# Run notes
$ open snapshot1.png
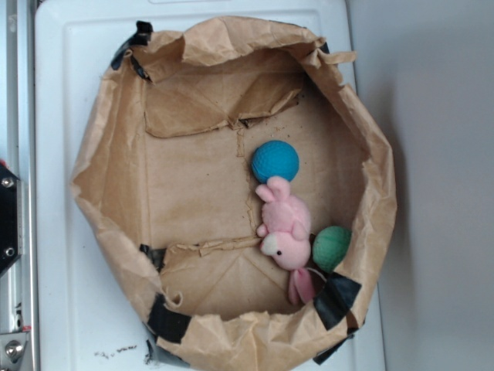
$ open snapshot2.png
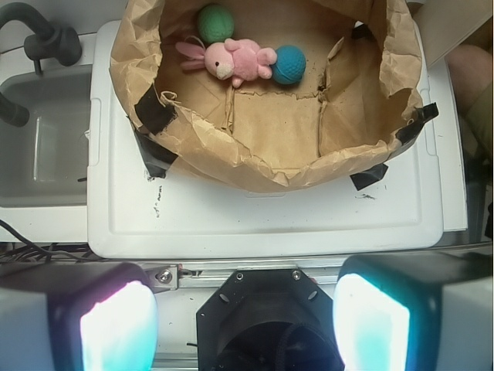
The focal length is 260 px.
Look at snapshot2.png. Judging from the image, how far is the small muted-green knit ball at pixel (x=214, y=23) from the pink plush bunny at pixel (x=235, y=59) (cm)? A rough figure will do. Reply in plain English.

About 5 centimeters, straight-line.

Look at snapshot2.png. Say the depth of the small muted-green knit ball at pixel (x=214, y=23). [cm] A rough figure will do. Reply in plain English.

About 27 centimeters from the camera.

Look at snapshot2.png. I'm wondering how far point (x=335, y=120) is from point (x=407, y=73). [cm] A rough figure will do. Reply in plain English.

About 10 centimeters.

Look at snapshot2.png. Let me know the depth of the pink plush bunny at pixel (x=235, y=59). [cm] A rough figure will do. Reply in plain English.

About 27 centimeters from the camera.

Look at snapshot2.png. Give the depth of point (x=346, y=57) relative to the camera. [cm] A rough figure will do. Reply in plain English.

Its depth is about 28 centimeters.

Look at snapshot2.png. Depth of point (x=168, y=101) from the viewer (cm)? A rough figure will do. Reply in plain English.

17 centimeters or so.

